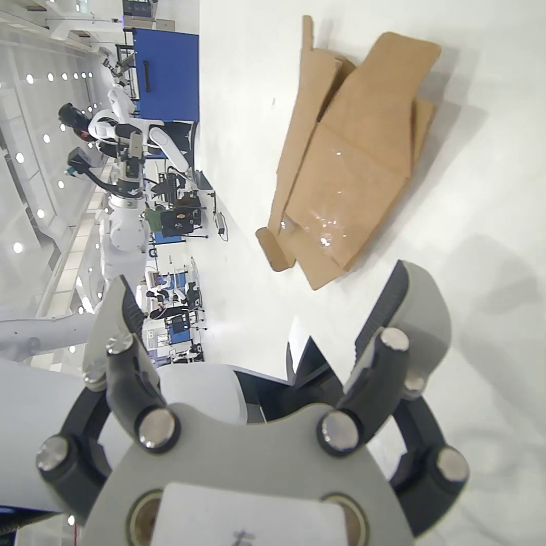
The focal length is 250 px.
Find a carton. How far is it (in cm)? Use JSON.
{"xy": [351, 154], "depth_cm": 15.6}
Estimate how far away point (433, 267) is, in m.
0.141
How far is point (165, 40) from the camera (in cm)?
115.9
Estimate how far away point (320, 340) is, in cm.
25.3
